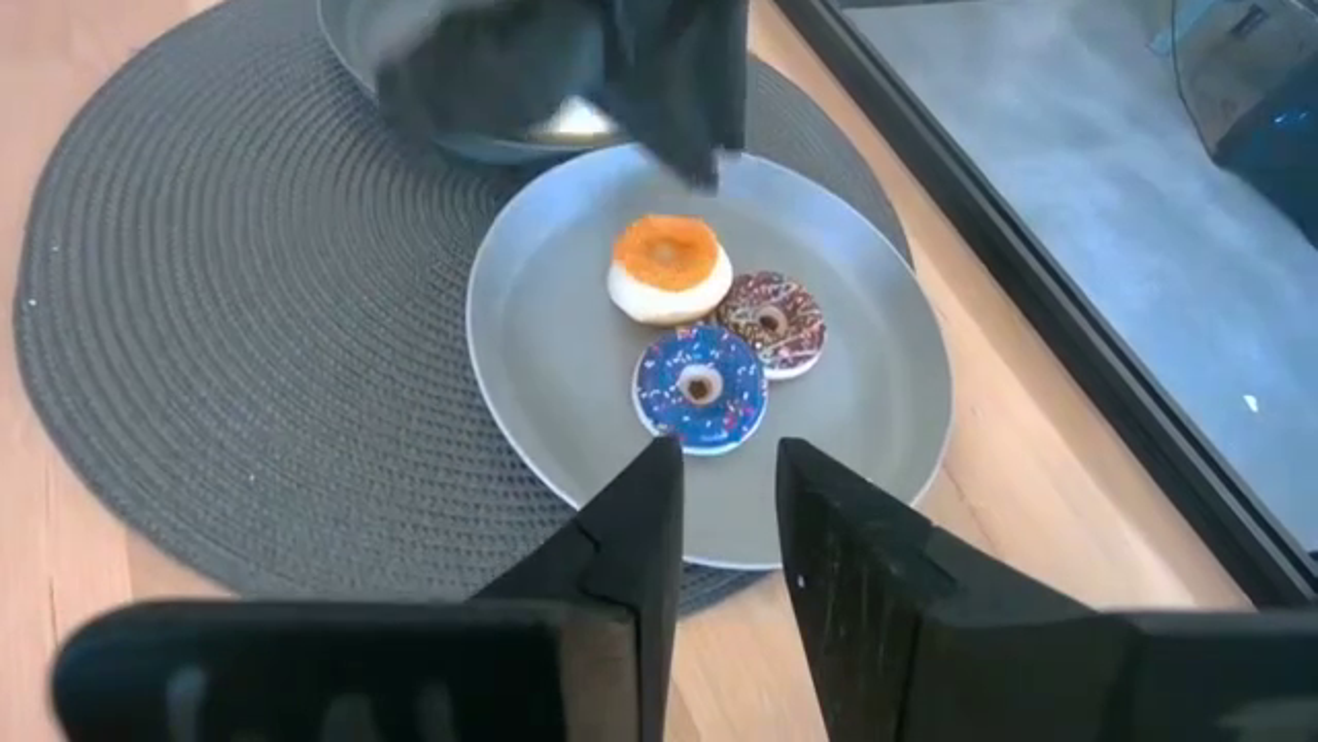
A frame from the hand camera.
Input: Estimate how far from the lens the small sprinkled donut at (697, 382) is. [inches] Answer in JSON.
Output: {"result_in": 9}
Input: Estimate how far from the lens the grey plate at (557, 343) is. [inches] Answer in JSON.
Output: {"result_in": 10}
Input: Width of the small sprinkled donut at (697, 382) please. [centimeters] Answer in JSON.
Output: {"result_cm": 5}
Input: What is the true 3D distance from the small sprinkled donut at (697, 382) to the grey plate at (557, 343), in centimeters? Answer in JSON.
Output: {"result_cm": 6}
